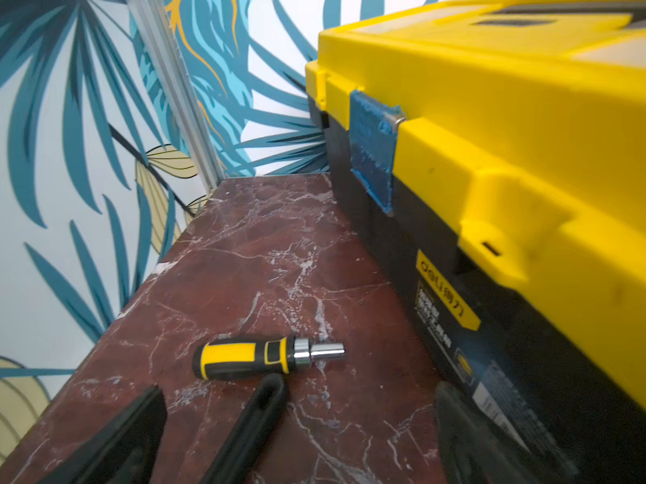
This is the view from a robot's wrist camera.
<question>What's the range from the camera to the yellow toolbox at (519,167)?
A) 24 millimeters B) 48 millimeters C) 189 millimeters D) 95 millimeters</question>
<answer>D</answer>
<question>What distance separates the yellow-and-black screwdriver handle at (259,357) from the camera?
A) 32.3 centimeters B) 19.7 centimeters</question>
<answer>B</answer>
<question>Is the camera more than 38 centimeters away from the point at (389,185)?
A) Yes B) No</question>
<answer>B</answer>
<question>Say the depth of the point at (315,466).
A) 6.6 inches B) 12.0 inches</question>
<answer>A</answer>
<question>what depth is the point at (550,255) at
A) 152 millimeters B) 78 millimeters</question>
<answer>B</answer>
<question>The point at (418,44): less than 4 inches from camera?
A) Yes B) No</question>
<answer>B</answer>
